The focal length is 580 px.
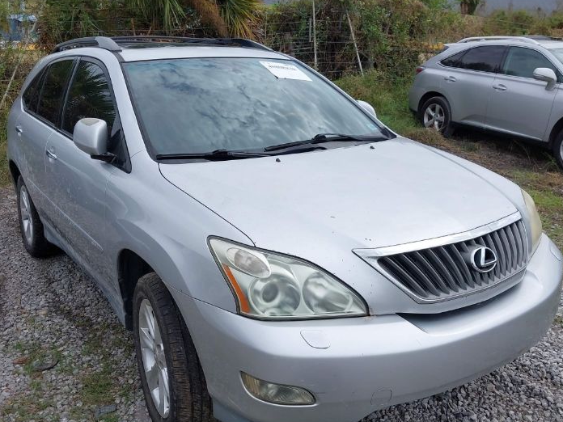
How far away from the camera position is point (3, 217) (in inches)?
223

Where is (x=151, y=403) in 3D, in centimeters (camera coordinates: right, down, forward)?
(-59, 88, 260)

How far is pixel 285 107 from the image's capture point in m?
3.32

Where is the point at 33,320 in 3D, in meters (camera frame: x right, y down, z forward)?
(-1.59, 0.70, 3.65)

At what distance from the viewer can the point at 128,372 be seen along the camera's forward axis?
3.08 meters

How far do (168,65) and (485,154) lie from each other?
235 inches

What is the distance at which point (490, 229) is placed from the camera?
239 centimetres

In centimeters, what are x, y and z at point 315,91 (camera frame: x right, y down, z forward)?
(21, -74, 365)

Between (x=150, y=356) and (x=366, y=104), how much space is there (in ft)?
7.46

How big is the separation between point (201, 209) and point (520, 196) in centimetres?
159

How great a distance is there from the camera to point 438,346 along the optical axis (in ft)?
6.73

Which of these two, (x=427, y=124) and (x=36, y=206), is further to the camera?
(x=427, y=124)

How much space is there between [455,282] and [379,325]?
0.38 metres

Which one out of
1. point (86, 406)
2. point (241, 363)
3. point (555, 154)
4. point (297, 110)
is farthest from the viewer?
point (555, 154)

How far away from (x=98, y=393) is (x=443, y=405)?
1.73 metres

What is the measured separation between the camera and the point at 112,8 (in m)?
8.94

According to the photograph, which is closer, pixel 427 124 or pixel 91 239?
pixel 91 239

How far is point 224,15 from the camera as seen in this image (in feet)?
30.4

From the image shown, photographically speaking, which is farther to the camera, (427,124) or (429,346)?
(427,124)

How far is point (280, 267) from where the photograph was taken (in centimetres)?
206

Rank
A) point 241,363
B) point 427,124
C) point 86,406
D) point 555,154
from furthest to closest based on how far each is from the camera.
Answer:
point 427,124
point 555,154
point 86,406
point 241,363

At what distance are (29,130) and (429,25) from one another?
9962 mm

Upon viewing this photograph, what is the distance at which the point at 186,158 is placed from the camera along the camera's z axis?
9.01 feet
